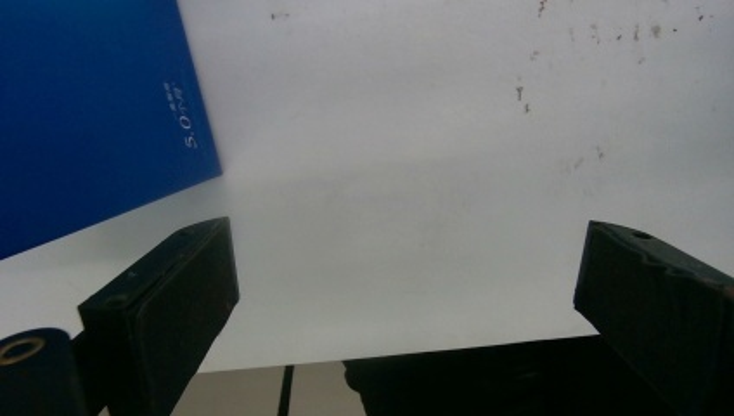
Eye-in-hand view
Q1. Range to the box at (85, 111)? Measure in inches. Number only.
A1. 5.2

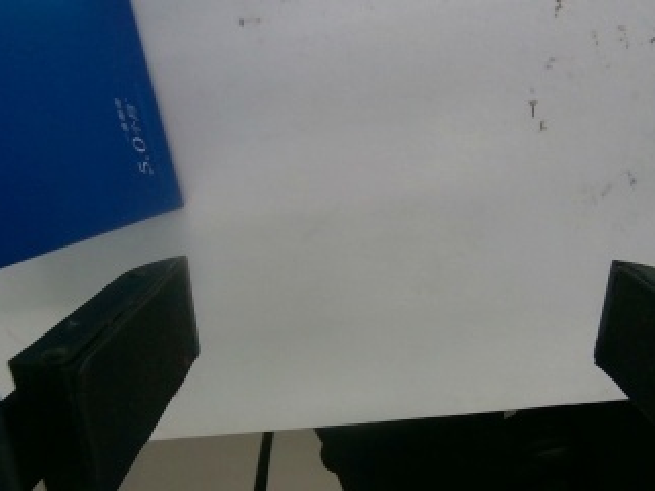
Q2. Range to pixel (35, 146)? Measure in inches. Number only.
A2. 5.7

